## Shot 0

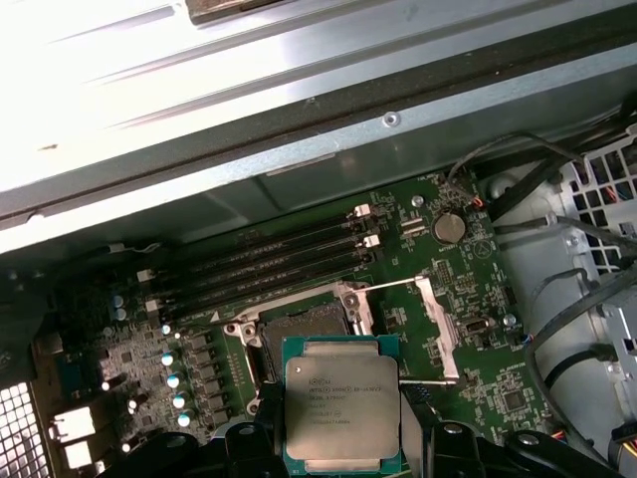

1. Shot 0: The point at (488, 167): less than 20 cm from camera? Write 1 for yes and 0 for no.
0
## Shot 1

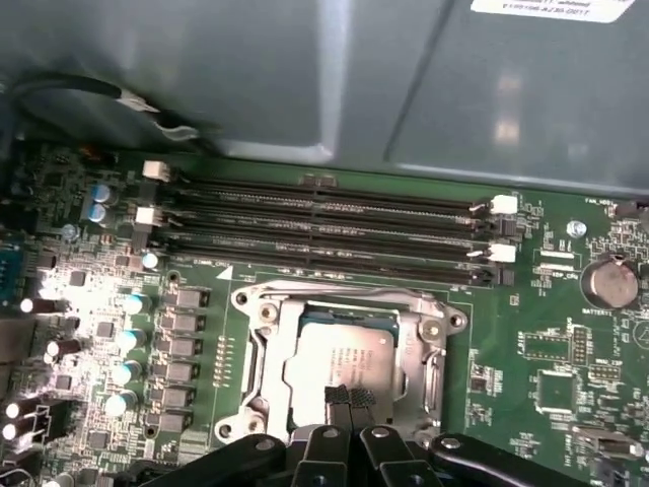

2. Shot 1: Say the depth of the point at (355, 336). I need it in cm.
Approximately 16.7 cm.
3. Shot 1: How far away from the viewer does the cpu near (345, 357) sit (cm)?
Approximately 16.6 cm.
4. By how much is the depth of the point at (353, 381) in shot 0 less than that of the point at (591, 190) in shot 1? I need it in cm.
3.7 cm.
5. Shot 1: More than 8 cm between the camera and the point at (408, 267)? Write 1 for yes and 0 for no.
1
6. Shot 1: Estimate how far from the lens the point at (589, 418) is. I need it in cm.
Approximately 17.0 cm.
